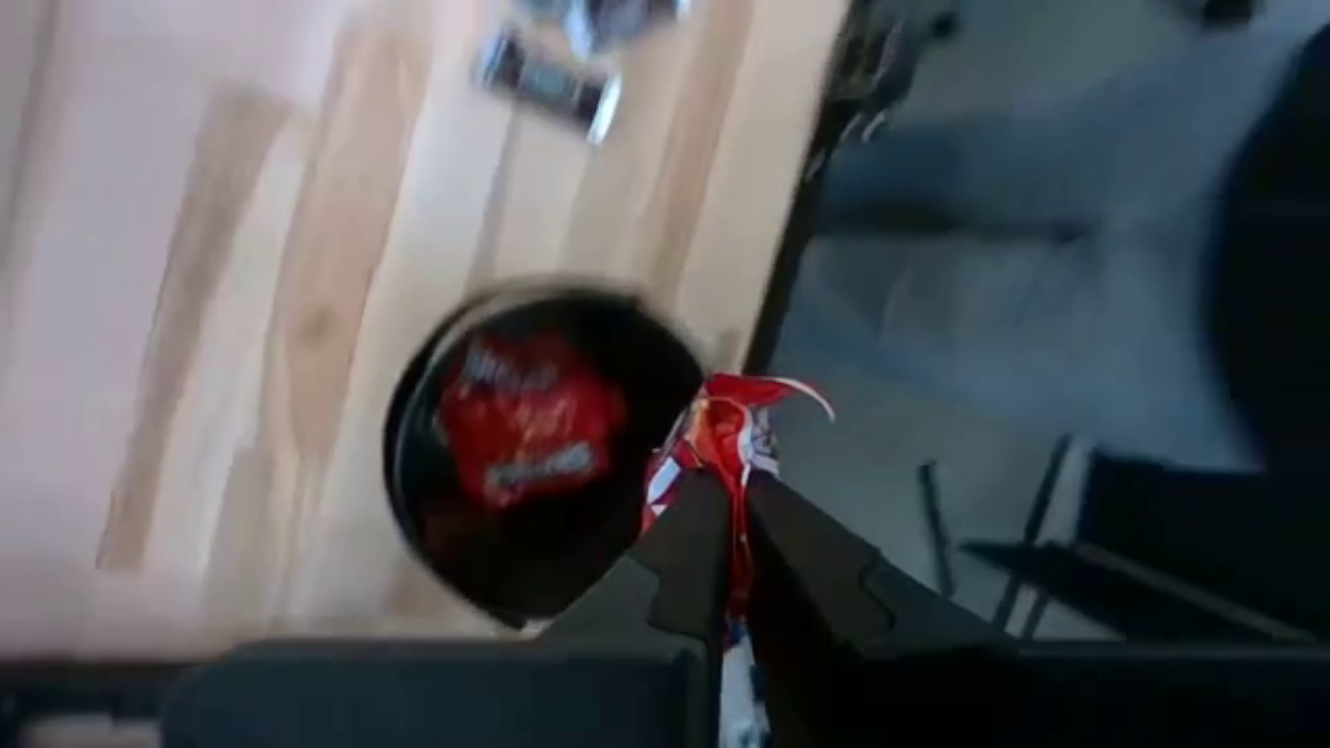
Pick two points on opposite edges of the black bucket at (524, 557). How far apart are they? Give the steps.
True size ≈ 13.6 cm
Edges: (425, 562), (643, 308)
Size in the image = √((643 - 425)² + (562 - 308)²) = 335 px
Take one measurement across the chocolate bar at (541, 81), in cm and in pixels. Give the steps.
True size ≈ 7.3 cm
Edges: (483, 56), (613, 112)
Size in the image = √((613 - 483)² + (112 - 56)²) = 142 px
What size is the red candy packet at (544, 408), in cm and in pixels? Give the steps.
True size ≈ 9.3 cm
Edges: (445, 437), (617, 388)
Size in the image = √((617 - 445)² + (437 - 388)²) = 179 px
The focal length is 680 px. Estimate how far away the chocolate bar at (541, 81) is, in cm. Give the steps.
Depth = focal length × true size / size in the image = 680 × 7.3 / 142 = 35.0 cm
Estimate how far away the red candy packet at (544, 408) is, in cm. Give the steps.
Depth = focal length × true size / size in the image = 680 × 9.3 / 179 = 35.3 cm
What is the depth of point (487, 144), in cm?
35.6
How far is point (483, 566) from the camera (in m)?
0.30
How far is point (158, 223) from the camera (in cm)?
30.1
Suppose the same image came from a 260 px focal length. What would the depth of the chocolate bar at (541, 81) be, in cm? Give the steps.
Depth = focal length × true size / size in the image = 260 × 7.3 / 142 = 13.4 cm
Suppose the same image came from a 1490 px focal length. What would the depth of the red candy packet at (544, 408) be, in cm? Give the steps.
Depth = focal length × true size / size in the image = 1490 × 9.3 / 179 = 77.4 cm
